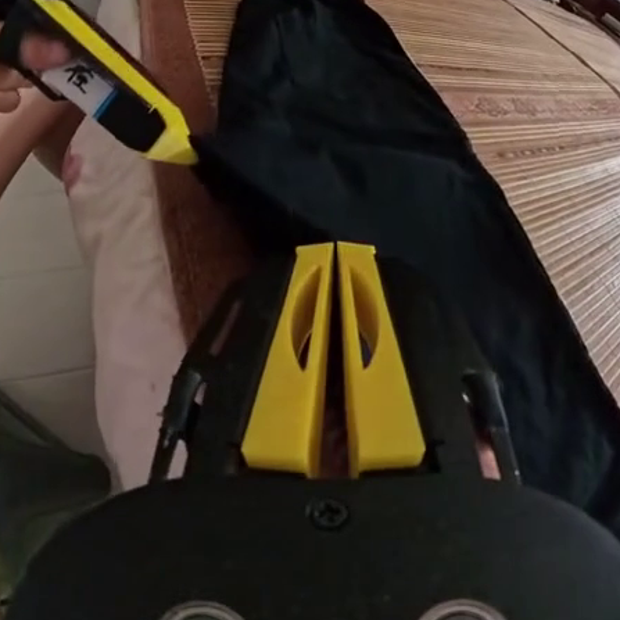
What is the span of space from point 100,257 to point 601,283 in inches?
20.26

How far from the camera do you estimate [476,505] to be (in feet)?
0.17

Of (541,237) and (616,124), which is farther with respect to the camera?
(616,124)

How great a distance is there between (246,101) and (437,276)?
239mm

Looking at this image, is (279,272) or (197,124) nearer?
(279,272)

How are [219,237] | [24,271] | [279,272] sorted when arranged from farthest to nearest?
[24,271], [219,237], [279,272]

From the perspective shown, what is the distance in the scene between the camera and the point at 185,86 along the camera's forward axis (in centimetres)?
34.2

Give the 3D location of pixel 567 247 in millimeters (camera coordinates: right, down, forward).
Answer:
(300, -57, 393)

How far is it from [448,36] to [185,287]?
69.3 cm

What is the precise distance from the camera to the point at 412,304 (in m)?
0.09

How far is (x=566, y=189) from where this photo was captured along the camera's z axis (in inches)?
17.46

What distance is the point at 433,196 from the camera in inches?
13.79

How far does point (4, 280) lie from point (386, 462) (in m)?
1.09

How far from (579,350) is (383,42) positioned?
43.9 cm

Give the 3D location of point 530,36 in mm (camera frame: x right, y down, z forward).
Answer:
(592, -683, 748)

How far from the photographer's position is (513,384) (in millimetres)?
289

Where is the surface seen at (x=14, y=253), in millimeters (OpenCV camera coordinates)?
(-771, -96, 857)

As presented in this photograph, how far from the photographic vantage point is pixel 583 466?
267 millimetres

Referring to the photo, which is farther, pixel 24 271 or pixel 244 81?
pixel 24 271

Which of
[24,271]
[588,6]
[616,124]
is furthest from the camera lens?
[588,6]

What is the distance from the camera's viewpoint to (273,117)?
0.33 meters

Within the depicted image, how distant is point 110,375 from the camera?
27.5cm

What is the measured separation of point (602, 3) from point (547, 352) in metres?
2.62
